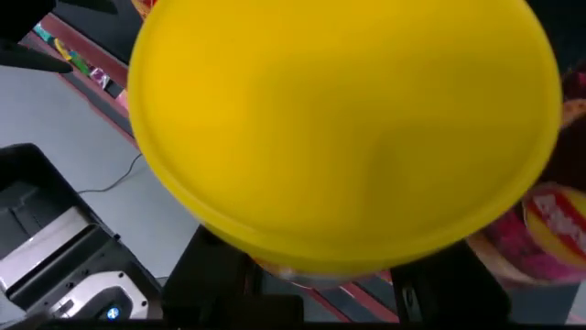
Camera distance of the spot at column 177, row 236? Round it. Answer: Roughly 1.3 m.
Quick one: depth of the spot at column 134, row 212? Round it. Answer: 1.3 m or so.
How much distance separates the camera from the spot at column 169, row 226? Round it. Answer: I'd say 1.3 m.
